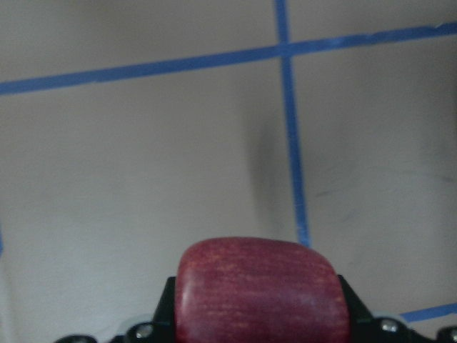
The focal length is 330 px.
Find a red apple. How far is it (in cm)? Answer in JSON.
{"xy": [246, 289], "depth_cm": 13.1}
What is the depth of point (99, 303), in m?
0.277
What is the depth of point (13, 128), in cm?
26.4
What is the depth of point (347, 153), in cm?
28.4
